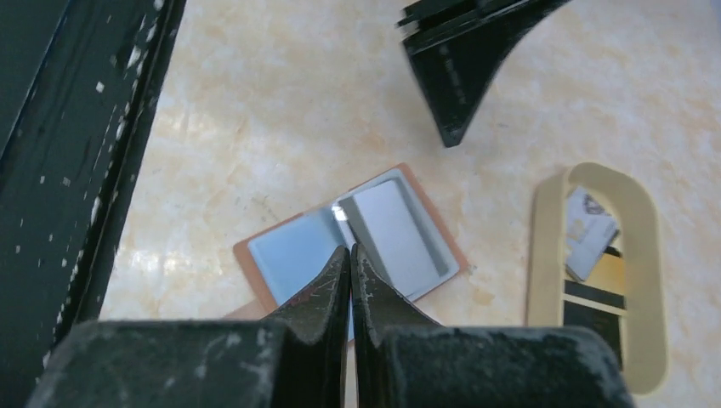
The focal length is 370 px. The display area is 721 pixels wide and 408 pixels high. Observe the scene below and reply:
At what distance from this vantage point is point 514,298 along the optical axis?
312mm

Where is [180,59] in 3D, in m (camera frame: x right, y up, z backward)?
(-0.150, 0.122, -0.303)

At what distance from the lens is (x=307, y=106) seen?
31.9 cm

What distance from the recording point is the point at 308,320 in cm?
7.9

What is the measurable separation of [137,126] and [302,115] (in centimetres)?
12.7

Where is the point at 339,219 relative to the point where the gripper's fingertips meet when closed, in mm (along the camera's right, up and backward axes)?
(-12, 11, -124)

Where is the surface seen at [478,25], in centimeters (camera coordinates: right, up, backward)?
(7.0, 10.8, -21.7)

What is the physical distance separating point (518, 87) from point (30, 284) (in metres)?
0.447

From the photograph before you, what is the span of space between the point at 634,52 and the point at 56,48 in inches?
24.49

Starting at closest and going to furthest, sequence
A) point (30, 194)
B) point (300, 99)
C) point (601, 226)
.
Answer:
point (30, 194) → point (300, 99) → point (601, 226)

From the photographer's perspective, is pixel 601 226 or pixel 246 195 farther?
pixel 601 226

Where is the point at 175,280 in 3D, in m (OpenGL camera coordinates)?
(-0.126, -0.051, -0.249)

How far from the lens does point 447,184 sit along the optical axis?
13.03 inches

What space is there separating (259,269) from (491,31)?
216 mm

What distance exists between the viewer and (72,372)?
0.102 feet

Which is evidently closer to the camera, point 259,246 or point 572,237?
point 259,246

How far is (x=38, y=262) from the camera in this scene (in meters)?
0.230

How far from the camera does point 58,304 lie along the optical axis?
0.742 ft

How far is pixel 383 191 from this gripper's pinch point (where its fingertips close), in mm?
144

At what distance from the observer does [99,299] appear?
23.5cm

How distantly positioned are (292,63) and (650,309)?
0.374m

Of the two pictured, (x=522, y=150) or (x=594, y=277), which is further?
(x=522, y=150)

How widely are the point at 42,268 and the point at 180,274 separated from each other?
8.1 cm

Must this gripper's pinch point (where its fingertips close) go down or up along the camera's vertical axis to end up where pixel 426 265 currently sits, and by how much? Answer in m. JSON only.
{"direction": "down", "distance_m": 0.024}

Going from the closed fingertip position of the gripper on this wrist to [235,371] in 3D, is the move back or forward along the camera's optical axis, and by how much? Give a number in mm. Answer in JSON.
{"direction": "back", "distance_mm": 118}

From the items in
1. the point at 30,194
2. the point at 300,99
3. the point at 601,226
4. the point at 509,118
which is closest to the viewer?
the point at 30,194

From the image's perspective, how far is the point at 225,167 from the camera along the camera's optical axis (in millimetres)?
284
